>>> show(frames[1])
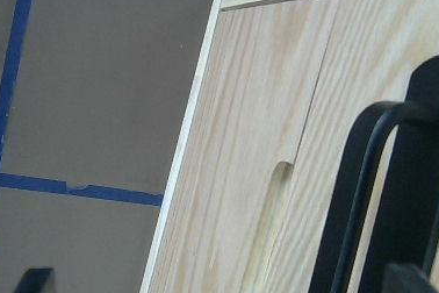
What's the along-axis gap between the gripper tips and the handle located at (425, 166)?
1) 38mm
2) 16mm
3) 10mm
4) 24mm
1

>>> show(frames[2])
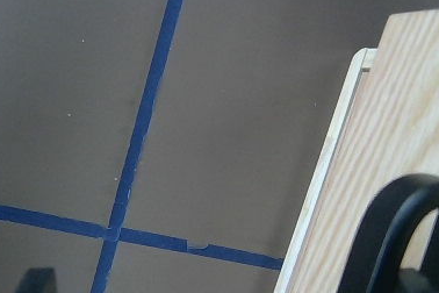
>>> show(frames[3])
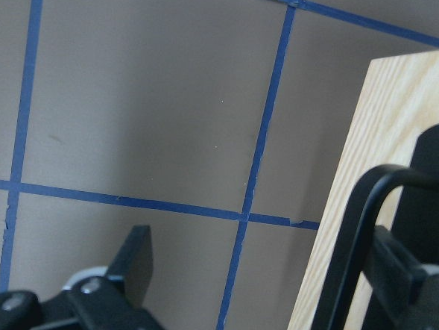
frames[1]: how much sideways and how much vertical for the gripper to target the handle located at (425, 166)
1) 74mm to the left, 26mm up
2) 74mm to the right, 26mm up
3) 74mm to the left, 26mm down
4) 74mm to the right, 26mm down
2

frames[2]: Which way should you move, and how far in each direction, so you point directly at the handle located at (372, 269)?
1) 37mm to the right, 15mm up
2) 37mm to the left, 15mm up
1

